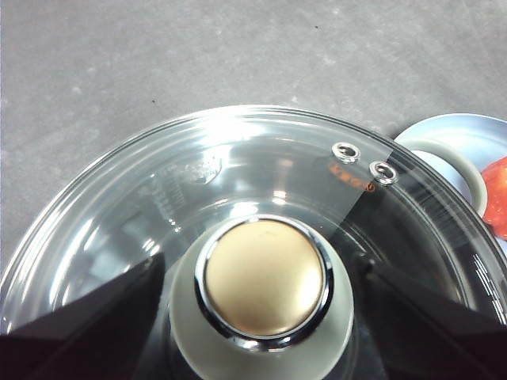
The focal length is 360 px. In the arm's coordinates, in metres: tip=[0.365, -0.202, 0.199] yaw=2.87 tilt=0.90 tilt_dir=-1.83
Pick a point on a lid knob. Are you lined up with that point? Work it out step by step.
Lid knob: pixel (264, 277)
Spot straight below the gripper: (259, 263)
Gap right in the picture ≈ 0.001 m
Gap up in the picture ≈ -0.008 m
Picture right, in the arm's axes = (cos(yaw), sin(yaw)) = (cos(2.87), sin(2.87)) = (-0.963, 0.268)
Picture up, in the arm's axes = (-sin(yaw), cos(yaw)) = (-0.268, -0.963)
Move = gap right × picture right + gap up × picture up = 0.001 × (-0.963, 0.268) + (-0.008) × (-0.268, -0.963) = (0.001, 0.008) m
Target = tip + move = (0.365, -0.202) + (0.001, 0.008) = (0.366, -0.194) m
Distance to move = √(0.001² + 0.008²) = 0.008 m
Lined up (within 0.02 m)? 0.008 < 0.02, so yes
